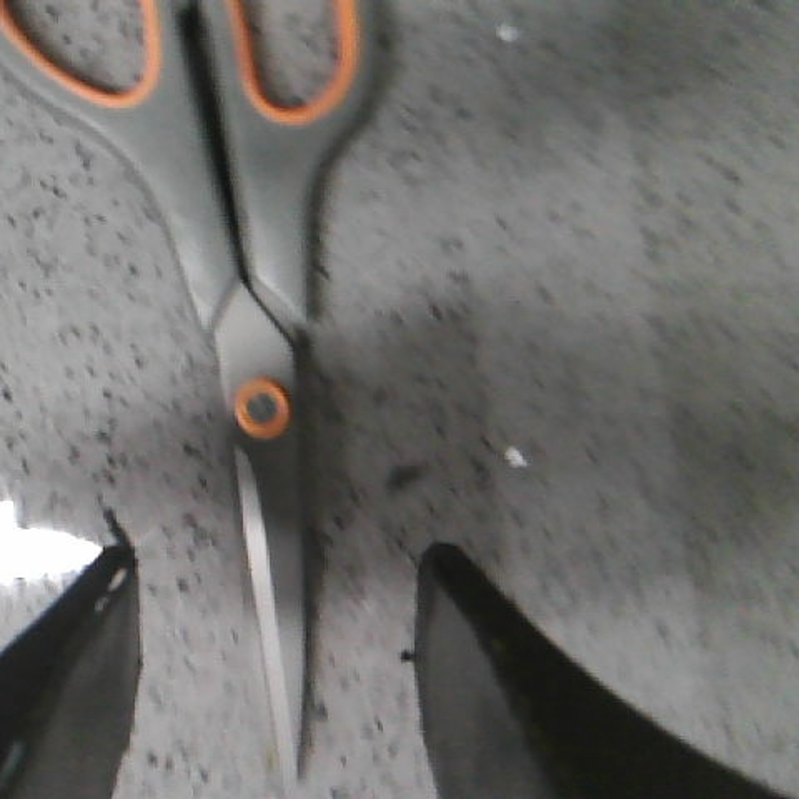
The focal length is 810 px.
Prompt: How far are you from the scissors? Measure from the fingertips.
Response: 0.076 meters.

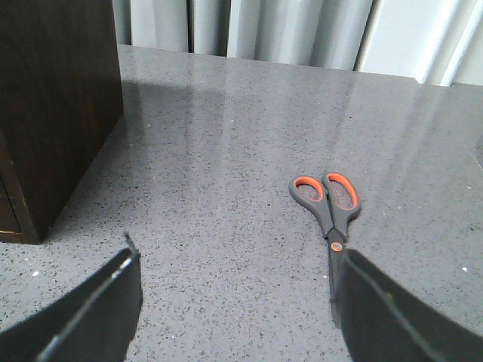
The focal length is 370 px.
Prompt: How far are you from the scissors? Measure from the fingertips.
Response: 0.303 meters.

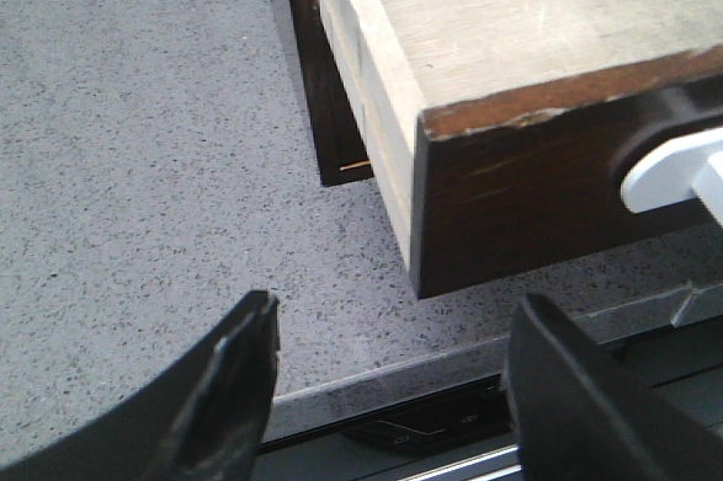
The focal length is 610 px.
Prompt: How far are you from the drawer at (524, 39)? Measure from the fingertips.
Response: 0.183 meters.

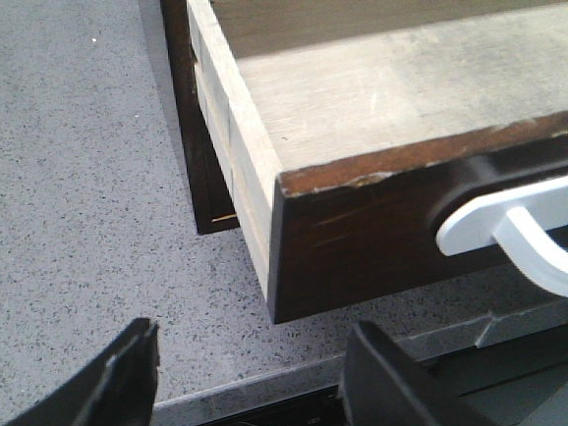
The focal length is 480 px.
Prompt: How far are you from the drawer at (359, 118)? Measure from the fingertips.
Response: 0.184 meters.

